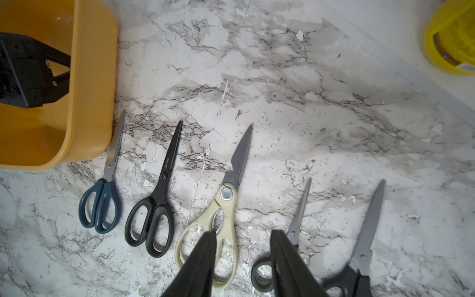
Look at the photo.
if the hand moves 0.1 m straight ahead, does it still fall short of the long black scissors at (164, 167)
Yes

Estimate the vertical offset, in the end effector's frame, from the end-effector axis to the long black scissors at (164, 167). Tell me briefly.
The gripper should go 0.038 m down.

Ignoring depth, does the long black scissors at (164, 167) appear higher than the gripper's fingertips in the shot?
Yes.

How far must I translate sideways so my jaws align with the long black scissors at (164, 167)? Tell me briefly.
Best guess: 0.104 m to the left.

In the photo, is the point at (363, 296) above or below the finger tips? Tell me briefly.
In the photo, the point at (363, 296) is below the finger tips.

